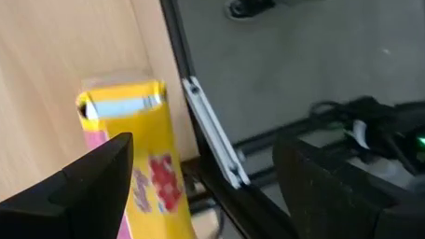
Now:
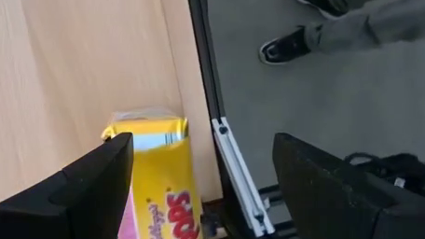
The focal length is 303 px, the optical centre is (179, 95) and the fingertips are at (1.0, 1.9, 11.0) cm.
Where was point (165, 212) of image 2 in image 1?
[148, 175]
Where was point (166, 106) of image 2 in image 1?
[135, 68]
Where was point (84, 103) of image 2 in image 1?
[47, 73]
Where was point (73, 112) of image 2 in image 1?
[37, 84]
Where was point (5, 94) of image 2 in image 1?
out of view
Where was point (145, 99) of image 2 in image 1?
[113, 64]
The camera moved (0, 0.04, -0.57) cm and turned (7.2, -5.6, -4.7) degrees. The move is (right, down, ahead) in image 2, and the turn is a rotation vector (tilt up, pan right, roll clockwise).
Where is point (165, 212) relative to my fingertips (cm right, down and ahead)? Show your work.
In image 1: (148, 175)
Lens distortion: small
Corrected for the turn = (148, 175) rotated by (-7.2, 5.6, 4.7) degrees = (169, 215)
Parallax in x = 169 - 165 = 4 px, too small to triangulate
Estimated depth: about 15.8 cm
Right of the camera = (x - centre x) * depth / focal length = (165 - 179) * 15.8 / 303 = -0.7 cm
Down from the camera = (y - centre y) * depth / focal length = (212 - 95) * 15.8 / 303 = 6.1 cm
From the fingertips = (right, down, depth) - fingertips = (-0.7, 6.1, 15.8) - (1.0, 1.9, 11.0) = (-1.7, 4.2, 4.8) cm
Between the fingers? no
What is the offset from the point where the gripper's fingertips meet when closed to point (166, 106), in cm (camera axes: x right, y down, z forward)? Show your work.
In image 1: (135, 68)
Lens distortion: small
Corrected for the turn = (135, 68) rotated by (-7.2, 5.6, 4.7) degrees = (166, 104)
Parallax in y = 104 - 106 = -2 px, too small to triangulate
Estimated depth: about 24.9 cm
Right of the camera = (x - centre x) * depth / focal length = (166 - 179) * 24.9 / 303 = -1.1 cm
Down from the camera = (y - centre y) * depth / focal length = (106 - 95) * 24.9 / 303 = 0.9 cm
From the fingertips = (right, down, depth) - fingertips = (-1.1, 0.9, 24.9) - (1.0, 1.9, 11.0) = (-2.1, -1.0, 13.9) cm
Between the fingers? no
